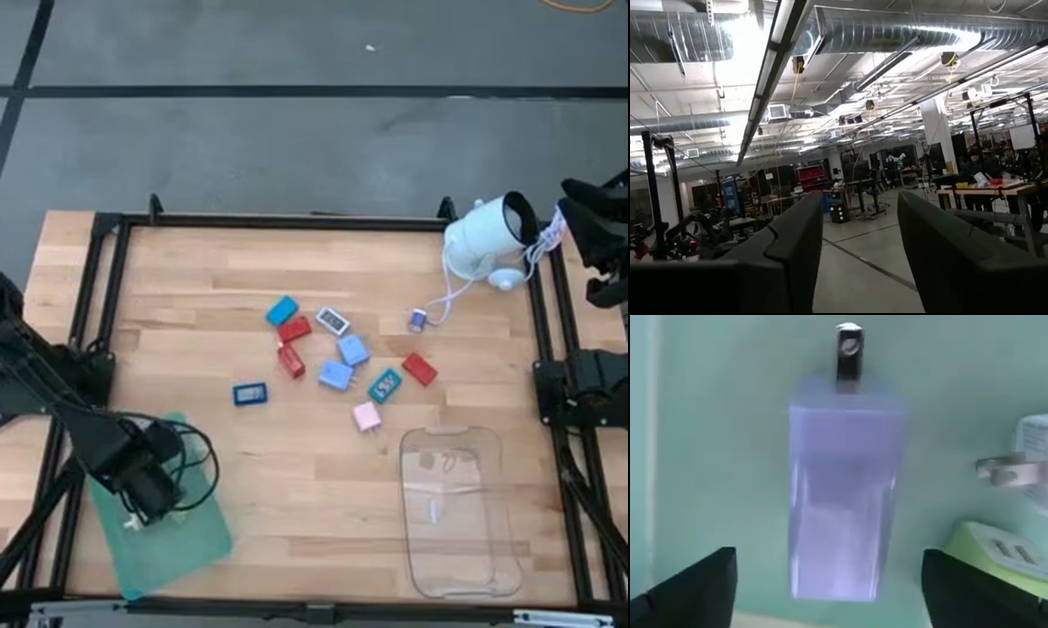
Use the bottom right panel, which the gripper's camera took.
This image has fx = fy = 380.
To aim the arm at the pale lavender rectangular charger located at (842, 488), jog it 3mm to the right and 23mm up.
